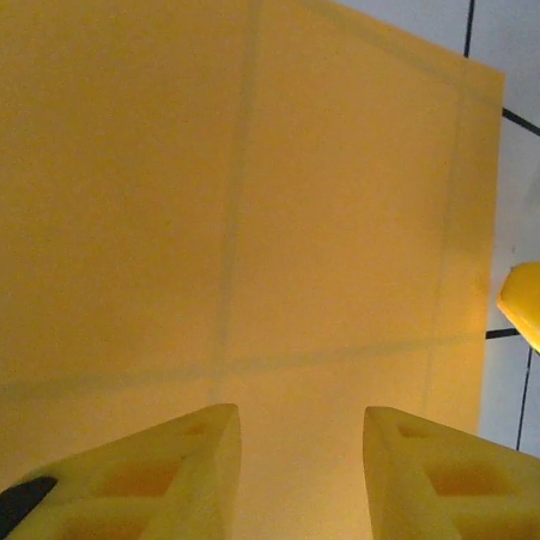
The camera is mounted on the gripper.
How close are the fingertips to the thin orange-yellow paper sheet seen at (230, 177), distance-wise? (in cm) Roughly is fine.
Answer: approx 6 centimetres
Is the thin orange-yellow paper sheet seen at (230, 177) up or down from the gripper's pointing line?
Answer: up
